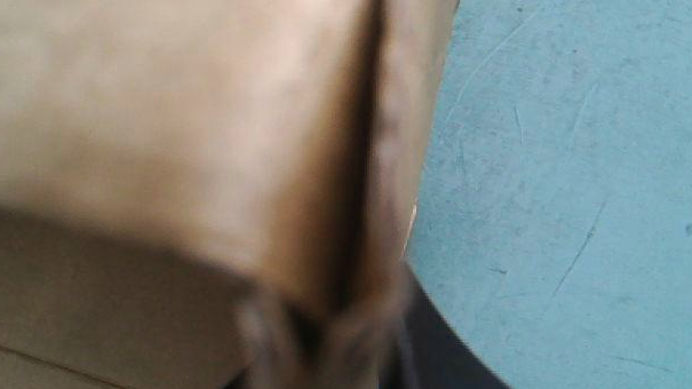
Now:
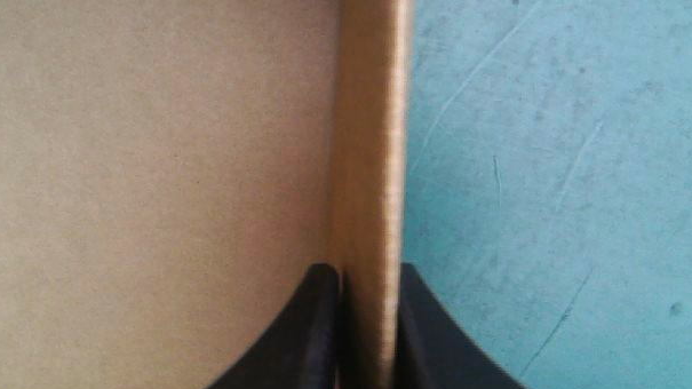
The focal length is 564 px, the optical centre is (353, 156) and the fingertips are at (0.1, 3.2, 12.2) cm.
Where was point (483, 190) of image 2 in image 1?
[507, 131]
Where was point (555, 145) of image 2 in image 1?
[561, 100]
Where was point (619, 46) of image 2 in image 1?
[600, 36]
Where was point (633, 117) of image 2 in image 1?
[620, 82]
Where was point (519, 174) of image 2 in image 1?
[536, 120]
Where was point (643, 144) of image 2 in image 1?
[632, 100]
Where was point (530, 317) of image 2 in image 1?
[559, 235]
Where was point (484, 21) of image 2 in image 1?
[498, 21]
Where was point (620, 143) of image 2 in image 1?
[613, 99]
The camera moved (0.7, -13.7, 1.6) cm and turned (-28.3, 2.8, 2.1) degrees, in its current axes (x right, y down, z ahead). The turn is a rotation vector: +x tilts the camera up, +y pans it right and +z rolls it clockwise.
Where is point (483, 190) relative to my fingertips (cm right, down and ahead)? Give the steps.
Match in image 1: (507, 131)
Lens distortion: small
Corrected for the turn = (507, 131) rotated by (28.3, -2.8, -2.1) degrees = (493, -185)
Disparity in y = -185 - 190 = -375 px
Pixels from centre = -185 - 156 = -341 px
Depth = (focal length * move down - pixels from centre * move ahead) / disparity = (564 * (-13.7) - (-341) * 1.6) / (-375) = (-7726.8 - (-545.6)) / (-375) = -7181.2 / (-375) = 19.1 cm
Right of the camera = (x - centre x) * depth / focal length = (483 - 353) * 19.1 / 564 = 4.4 cm
Down from the camera = (y - centre y) * depth / focal length = (190 - 156) * 19.1 / 564 = 1.2 cm
Offset = (right, down, depth) - fingertips = (4.4, 1.2, 19.1) - (0.1, 3.2, 12.2) = (4.3, -2.0, 6.9) cm
Would the fingertips close on that exact spot? no
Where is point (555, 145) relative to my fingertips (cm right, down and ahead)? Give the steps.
Match in image 1: (561, 100)
Lens distortion: small
Corrected for the turn = (561, 100) rotated by (28.3, -2.8, -2.1) degrees = (560, -229)
Disparity in y = -229 - 145 = -374 px
Pixels from centre = -229 - 156 = -385 px
Depth = (focal length * move down - pixels from centre * move ahead) / disparity = (564 * (-13.7) - (-385) * 1.6) / (-374) = (-7726.8 - (-616)) / (-374) = -7110.8 / (-374) = 19.0 cm
Right of the camera = (x - centre x) * depth / focal length = (555 - 353) * 19.0 / 564 = 6.8 cm
Down from the camera = (y - centre y) * depth / focal length = (145 - 156) * 19.0 / 564 = -0.4 cm
Offset = (right, down, depth) - fingertips = (6.8, -0.4, 19.0) - (0.1, 3.2, 12.2) = (6.7, -3.6, 6.8) cm
Would the fingertips close on that exact spot? no
